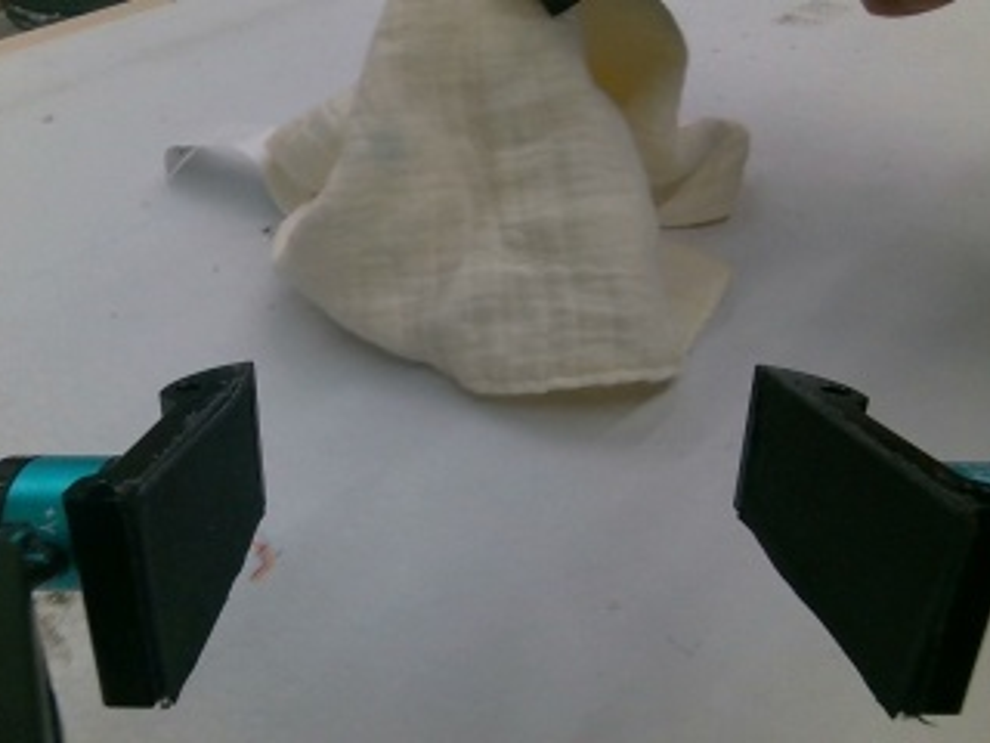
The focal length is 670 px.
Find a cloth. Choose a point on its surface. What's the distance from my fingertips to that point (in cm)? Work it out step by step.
Where the fingertips would meet: pixel (494, 416), depth ≈ 11.4 cm
Cloth: pixel (508, 233), depth ≈ 20.4 cm
Forward = object depth − fingertip depth = 20.4 − 11.4 = 9.0 cm
Right of the fingertips ≈ 1.2 cm
Down from the fingertips ≈ -4.9 cm
Total distance = √(forward² + right² + down²) = √(9.0² + 1.2² + (-4.9)²) = 10.3 cm
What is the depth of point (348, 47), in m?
0.376
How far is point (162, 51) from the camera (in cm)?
37.7
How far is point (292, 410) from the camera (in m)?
0.202
